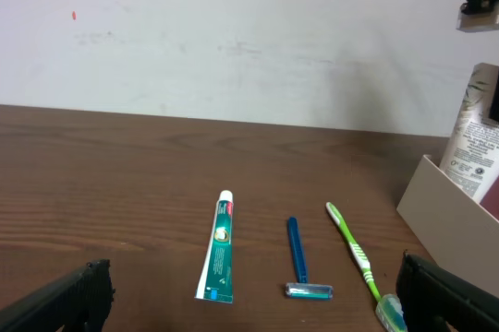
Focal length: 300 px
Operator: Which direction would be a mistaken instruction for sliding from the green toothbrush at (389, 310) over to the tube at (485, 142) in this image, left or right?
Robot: left
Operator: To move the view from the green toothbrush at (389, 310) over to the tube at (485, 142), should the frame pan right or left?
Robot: right
